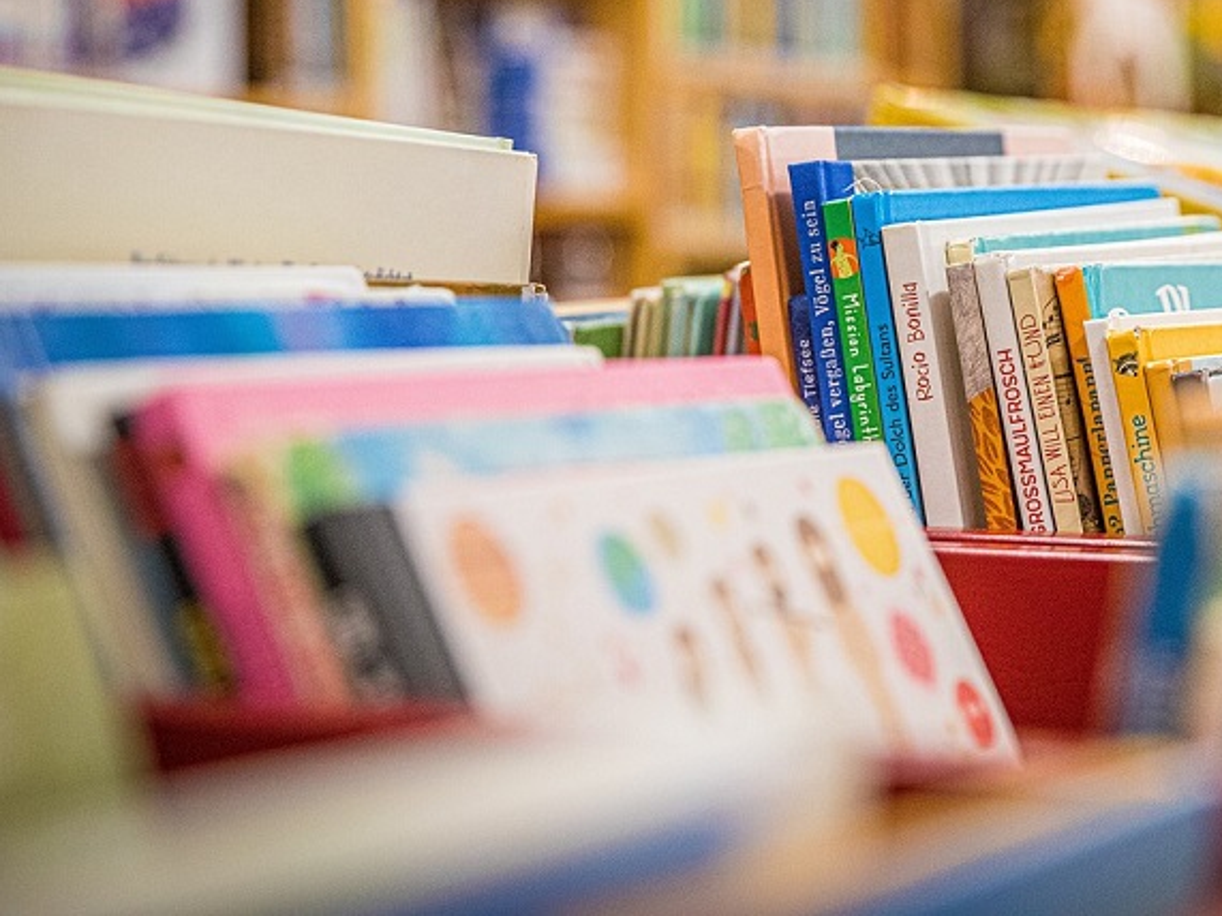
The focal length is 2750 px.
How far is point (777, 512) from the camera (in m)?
0.920
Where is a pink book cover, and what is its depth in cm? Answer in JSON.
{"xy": [354, 401], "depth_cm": 84.6}
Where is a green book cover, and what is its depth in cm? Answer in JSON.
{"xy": [852, 319], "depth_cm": 115.6}
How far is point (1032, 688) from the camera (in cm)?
108.7
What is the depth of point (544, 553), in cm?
82.2
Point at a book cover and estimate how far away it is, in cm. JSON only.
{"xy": [705, 598], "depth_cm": 86.6}
